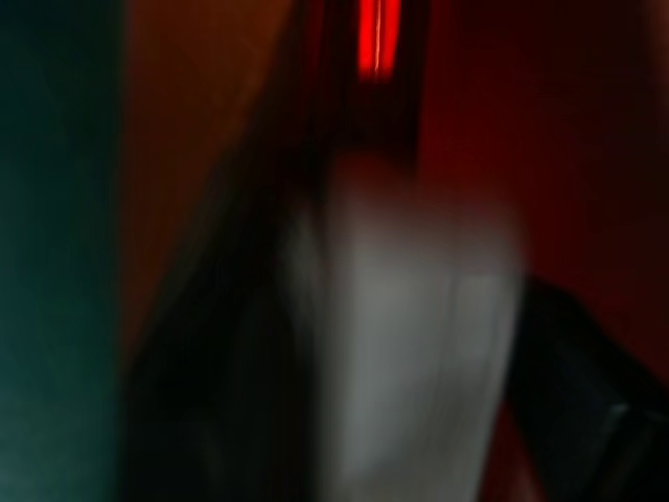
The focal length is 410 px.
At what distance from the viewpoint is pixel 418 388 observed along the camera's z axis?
65mm

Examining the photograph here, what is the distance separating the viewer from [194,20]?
0.118 meters

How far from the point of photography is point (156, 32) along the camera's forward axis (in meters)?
0.117

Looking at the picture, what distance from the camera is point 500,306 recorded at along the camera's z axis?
66 millimetres

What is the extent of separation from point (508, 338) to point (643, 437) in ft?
0.070

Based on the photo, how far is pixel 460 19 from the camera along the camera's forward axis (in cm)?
11.6

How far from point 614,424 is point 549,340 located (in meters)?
0.014

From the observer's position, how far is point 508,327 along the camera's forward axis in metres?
0.067

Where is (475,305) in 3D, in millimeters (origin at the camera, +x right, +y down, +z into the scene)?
(22, 9, 66)

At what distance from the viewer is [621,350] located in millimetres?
62

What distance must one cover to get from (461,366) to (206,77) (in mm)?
106

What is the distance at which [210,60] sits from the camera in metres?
0.120

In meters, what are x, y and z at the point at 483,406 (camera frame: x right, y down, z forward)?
(0.024, 0.025, 0.067)

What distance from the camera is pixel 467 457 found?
68 millimetres

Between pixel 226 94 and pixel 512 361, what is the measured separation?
0.103 meters

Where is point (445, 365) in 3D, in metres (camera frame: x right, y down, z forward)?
(0.018, 0.018, 0.065)
